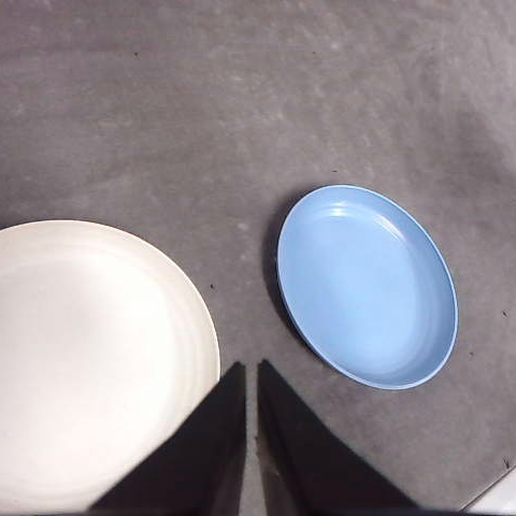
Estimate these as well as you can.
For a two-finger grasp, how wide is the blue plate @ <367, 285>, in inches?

7.8in, roughly.

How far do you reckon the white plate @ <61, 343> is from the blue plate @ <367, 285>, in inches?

Approximately 11.0in.

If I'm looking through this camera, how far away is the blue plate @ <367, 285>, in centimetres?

The camera is 47.4cm from the blue plate @ <367, 285>.

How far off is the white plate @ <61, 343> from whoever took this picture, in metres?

The white plate @ <61, 343> sits about 0.344m away.

